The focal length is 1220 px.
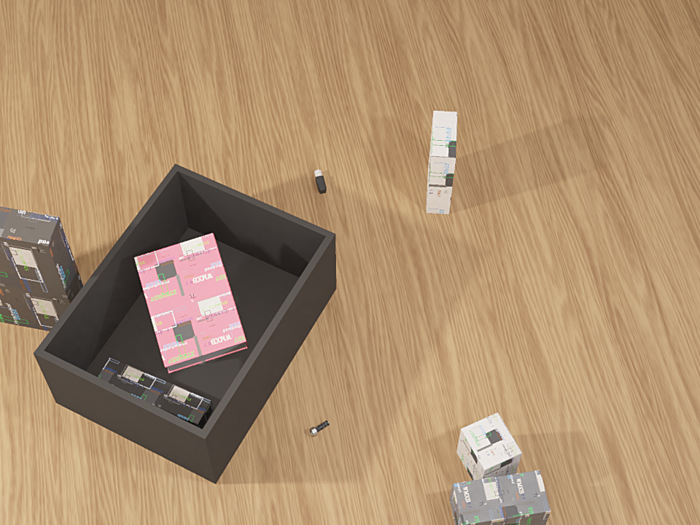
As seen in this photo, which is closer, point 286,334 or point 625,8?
point 286,334

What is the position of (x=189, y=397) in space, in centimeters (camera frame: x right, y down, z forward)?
(-25.4, 21.3, 193.8)

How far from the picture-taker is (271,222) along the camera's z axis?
199.7 centimetres

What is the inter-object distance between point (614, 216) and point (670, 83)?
13.40 inches

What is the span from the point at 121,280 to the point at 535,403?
699 mm

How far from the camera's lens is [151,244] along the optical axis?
2039 millimetres

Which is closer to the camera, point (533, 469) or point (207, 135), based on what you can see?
point (533, 469)

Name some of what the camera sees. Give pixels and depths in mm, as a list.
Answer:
- book (190, 303): 1900 mm

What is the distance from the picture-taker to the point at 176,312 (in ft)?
6.219

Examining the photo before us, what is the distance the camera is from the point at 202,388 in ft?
6.521

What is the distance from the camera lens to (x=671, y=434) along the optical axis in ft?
6.393

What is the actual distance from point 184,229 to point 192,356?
0.340m

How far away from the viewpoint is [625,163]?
7.336 feet

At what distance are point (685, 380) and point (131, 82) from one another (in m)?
1.153

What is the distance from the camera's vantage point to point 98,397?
1847mm

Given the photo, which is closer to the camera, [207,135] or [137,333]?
[137,333]

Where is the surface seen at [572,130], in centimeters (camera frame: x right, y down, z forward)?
(41.3, -24.6, 227.7)

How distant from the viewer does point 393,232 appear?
7.069 feet
